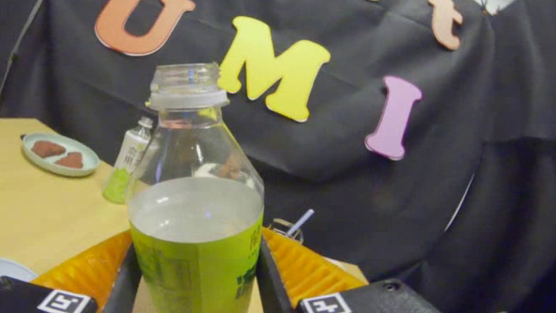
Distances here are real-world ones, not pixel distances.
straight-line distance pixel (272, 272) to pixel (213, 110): 9 centimetres
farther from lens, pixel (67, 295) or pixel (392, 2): Pixel (392, 2)
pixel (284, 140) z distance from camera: 77 centimetres
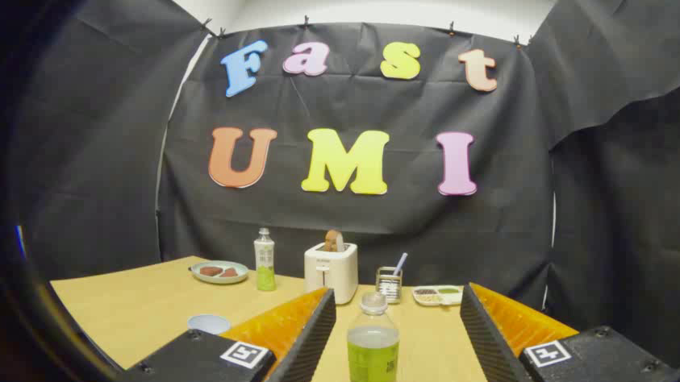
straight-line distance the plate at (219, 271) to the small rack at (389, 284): 57 centimetres
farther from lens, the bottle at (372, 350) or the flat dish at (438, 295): The flat dish
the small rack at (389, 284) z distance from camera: 72 centimetres
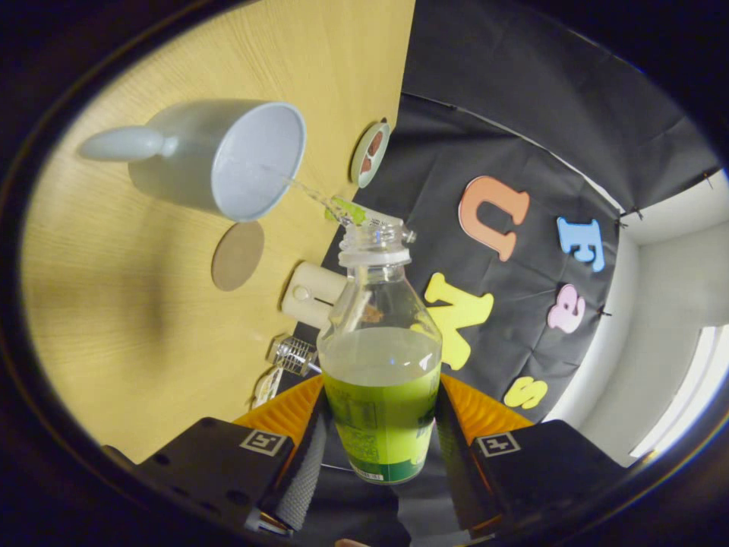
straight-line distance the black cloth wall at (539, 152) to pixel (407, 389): 119 centimetres
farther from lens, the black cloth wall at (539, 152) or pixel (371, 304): The black cloth wall at (539, 152)
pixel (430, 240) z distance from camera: 77 centimetres
